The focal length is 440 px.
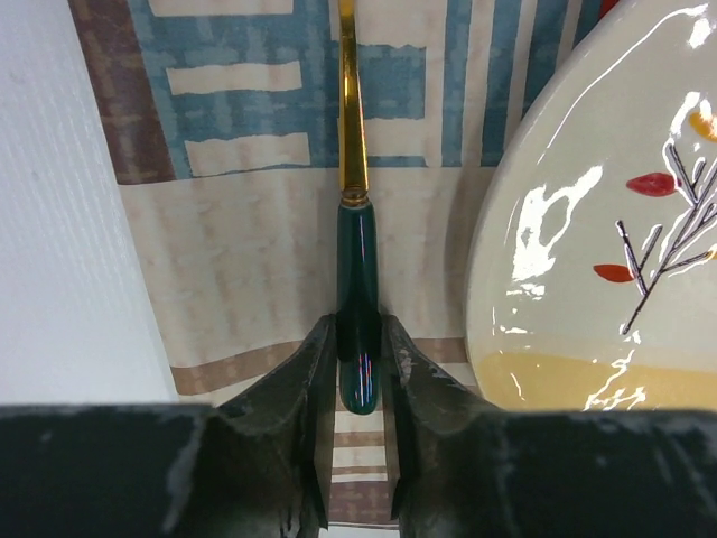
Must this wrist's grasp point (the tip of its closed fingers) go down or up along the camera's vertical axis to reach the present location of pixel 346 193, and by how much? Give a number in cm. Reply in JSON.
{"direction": "up", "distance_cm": 4.0}

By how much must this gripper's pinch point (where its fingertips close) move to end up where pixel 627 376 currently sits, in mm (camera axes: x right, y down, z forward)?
(95, 19, 3)

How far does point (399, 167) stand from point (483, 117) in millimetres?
26

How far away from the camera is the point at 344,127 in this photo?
11.3 cm

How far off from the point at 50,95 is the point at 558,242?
143 millimetres

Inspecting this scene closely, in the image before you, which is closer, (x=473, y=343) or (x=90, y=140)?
(x=90, y=140)

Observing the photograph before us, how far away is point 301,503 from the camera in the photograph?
0.06 m

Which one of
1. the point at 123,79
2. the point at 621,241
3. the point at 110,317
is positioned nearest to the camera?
the point at 123,79

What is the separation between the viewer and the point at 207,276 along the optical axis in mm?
131

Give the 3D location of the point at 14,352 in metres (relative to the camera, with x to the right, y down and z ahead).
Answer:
(-0.126, 0.030, 0.155)

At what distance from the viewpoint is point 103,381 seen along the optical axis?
16.2cm

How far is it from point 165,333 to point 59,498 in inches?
4.50

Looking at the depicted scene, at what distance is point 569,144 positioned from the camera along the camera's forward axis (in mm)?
110

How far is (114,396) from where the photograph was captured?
0.17m

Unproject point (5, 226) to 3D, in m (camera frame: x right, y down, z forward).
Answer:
(-0.109, -0.012, 0.130)

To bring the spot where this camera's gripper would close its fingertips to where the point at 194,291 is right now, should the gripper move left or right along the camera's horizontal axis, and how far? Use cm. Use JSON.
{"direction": "left", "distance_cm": 5.0}

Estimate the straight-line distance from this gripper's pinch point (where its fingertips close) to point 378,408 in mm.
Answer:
40

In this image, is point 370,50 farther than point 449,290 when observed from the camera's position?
No

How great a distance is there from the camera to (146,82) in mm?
103

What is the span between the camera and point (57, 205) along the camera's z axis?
0.13m

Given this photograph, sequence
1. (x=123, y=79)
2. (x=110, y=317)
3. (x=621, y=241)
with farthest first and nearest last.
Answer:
(x=110, y=317) > (x=621, y=241) > (x=123, y=79)

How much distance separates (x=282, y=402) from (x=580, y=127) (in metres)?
0.10

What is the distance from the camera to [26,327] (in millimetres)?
149

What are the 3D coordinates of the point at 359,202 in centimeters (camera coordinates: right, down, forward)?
(-0.2, -1.8, 12.1)

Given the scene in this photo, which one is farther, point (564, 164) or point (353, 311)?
point (353, 311)

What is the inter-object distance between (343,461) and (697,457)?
171 mm
